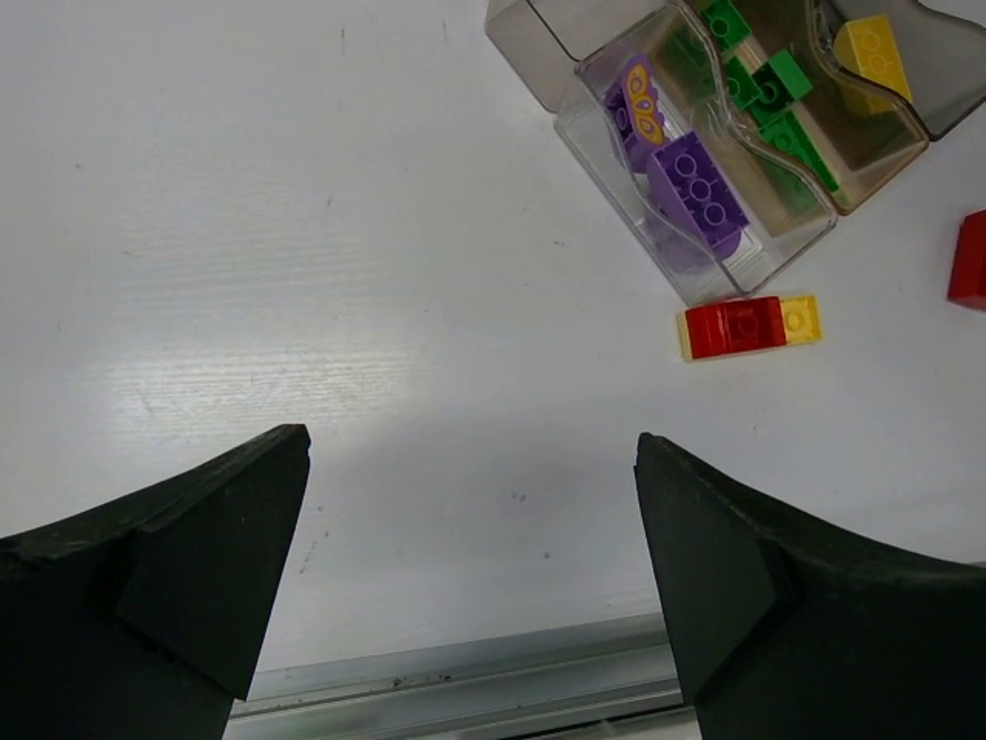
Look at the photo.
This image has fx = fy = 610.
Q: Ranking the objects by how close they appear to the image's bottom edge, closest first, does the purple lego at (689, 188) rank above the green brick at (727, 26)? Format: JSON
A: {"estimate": "yes"}
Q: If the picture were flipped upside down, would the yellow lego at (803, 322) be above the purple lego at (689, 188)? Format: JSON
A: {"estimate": "yes"}
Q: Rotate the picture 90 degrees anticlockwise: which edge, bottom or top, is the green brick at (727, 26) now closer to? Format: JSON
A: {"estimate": "top"}
